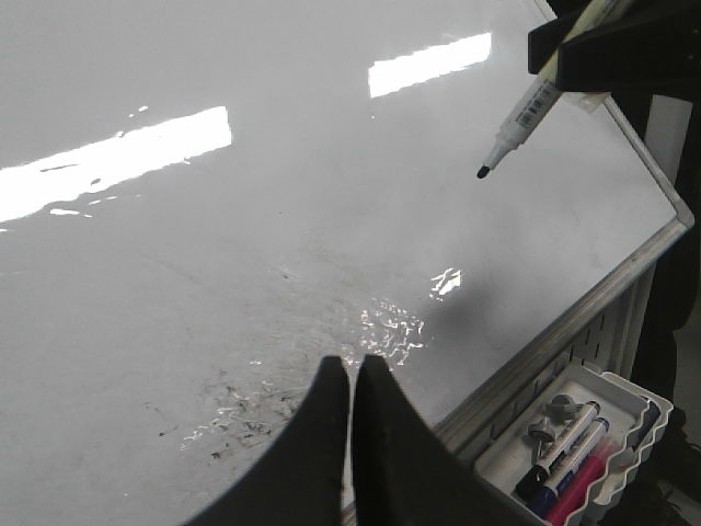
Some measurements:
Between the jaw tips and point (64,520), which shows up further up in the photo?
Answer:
The jaw tips.
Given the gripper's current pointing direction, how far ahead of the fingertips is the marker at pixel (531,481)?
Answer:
~27.4 centimetres.
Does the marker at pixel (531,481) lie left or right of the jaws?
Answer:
Right.
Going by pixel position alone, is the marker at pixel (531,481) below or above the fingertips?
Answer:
Below.
